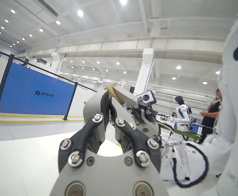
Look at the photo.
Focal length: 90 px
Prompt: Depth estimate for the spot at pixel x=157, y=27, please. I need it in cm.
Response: 389.9 centimeters

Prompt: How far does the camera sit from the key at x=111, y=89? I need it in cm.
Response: 17.3 centimeters

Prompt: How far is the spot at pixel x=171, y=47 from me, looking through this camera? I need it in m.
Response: 3.639 meters

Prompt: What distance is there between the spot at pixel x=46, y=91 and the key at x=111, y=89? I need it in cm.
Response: 224.3 centimeters

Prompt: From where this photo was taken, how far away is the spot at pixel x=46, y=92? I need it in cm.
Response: 190.0 centimeters

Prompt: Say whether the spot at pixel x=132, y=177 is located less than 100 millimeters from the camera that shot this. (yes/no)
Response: yes

